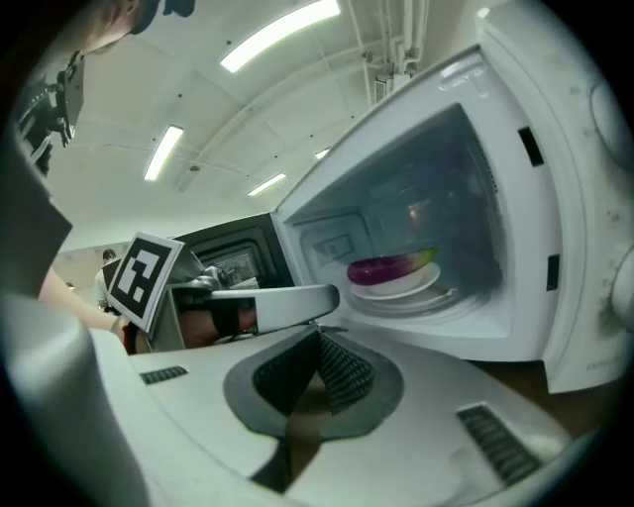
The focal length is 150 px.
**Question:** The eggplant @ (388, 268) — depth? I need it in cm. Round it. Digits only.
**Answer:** 22

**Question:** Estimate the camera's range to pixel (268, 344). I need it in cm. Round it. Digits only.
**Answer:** 8

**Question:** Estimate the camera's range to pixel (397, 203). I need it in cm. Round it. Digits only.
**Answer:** 33

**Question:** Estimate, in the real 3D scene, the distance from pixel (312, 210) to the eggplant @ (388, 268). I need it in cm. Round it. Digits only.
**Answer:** 16

